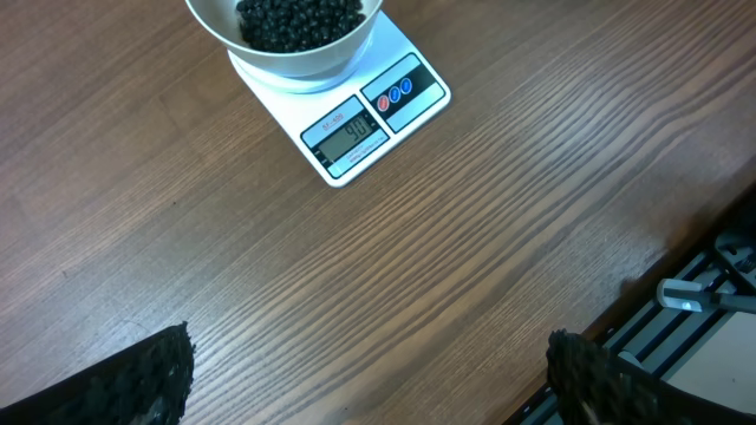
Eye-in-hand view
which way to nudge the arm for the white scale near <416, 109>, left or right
right
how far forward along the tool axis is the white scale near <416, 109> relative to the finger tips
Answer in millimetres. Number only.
308
